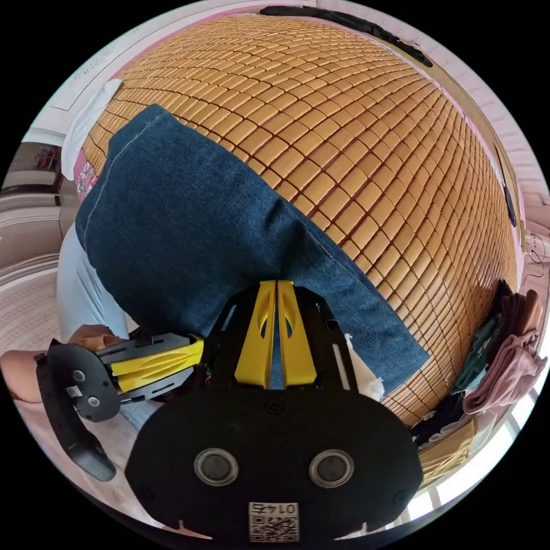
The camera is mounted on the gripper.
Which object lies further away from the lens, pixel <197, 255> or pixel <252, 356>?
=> Pixel <197, 255>.
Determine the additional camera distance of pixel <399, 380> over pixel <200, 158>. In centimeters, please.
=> 7.1 cm.
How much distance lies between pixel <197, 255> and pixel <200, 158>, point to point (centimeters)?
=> 10.9 cm.
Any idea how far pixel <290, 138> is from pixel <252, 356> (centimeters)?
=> 23.2 cm.
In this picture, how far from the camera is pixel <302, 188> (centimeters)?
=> 17.0 cm.
